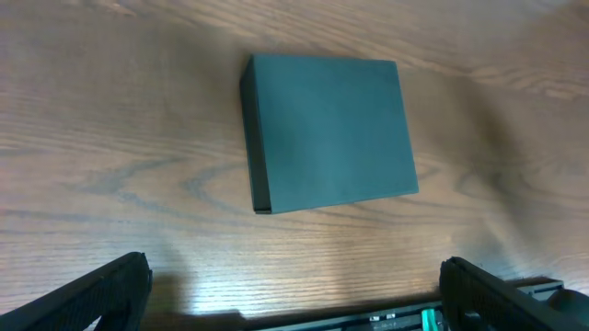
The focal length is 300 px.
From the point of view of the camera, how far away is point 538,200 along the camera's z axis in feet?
1.947

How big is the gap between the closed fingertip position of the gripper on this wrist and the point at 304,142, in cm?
24.8

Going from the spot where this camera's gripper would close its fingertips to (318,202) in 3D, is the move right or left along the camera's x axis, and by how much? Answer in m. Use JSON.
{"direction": "right", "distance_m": 0.025}

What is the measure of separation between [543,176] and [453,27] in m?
0.357

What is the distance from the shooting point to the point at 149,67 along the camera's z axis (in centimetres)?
36.9

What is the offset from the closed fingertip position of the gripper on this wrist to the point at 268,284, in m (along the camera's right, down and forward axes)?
(-0.036, 0.118, 0.286)

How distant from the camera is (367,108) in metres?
0.373

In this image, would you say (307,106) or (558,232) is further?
(558,232)

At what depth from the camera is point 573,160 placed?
656 mm

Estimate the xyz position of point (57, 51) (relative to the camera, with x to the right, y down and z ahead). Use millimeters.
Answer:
(-273, -131, 336)

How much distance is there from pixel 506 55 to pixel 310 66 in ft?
1.722

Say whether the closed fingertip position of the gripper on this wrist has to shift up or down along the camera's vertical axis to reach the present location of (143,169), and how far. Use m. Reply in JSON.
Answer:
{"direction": "up", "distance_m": 0.030}

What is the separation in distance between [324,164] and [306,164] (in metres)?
0.021

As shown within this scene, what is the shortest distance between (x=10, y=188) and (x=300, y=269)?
1.098ft

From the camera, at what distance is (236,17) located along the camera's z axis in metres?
0.422

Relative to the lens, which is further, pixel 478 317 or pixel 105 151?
pixel 105 151

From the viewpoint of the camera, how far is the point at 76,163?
0.327 metres

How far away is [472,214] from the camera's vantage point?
1.724 feet

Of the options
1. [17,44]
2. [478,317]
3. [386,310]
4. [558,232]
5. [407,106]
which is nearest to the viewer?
[478,317]

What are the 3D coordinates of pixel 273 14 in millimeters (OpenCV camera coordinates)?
(-35, -227, 444)

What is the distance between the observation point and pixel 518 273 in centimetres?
54.2

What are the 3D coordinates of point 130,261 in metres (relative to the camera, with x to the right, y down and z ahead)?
(-0.048, 0.027, 0.085)

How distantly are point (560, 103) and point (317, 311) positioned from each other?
0.716 metres

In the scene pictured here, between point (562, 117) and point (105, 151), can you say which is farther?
point (562, 117)

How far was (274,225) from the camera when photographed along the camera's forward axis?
396mm

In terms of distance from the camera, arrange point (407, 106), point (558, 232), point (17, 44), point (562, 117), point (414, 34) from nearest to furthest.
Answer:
1. point (17, 44)
2. point (407, 106)
3. point (414, 34)
4. point (558, 232)
5. point (562, 117)
